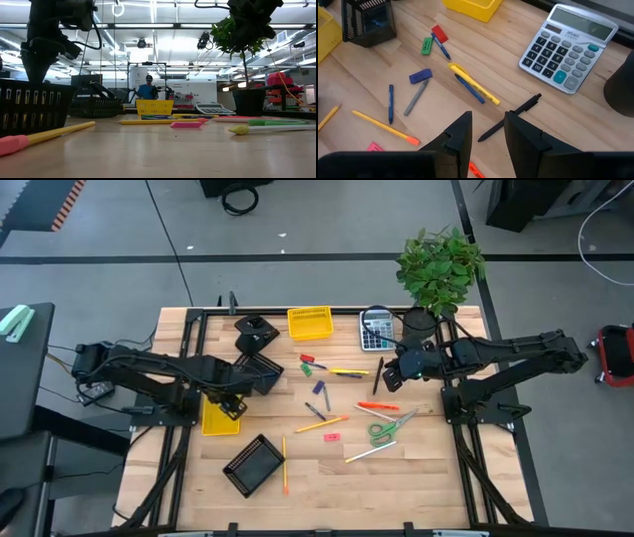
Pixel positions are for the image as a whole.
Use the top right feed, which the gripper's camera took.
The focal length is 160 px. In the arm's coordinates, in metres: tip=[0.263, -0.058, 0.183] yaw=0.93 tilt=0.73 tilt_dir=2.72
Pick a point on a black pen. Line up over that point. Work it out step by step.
Black pen: pixel (527, 105)
Where the gripper would land: (500, 137)
Error right in the image: about 0.051 m
Error up in the image: about 0.057 m
Image right, in the arm's axes = (cos(yaw), sin(yaw)) = (cos(0.93), sin(0.93)) = (0.598, 0.802)
Image up, in the arm's axes = (-sin(yaw), cos(yaw)) = (-0.802, 0.598)
Move = error right * image right + error up * image up = 0.051 * (0.598, 0.802) + 0.057 * (-0.802, 0.598) = (-0.015, 0.075) m
Goal = tip + move = (0.263, -0.058) + (-0.015, 0.075) = (0.248, 0.017) m
Length of the move = sqrt((-0.015)^2 + 0.075^2) = 0.076 m
Lined up to begin with (within 0.02 m)? 0.076 >= 0.02, so no
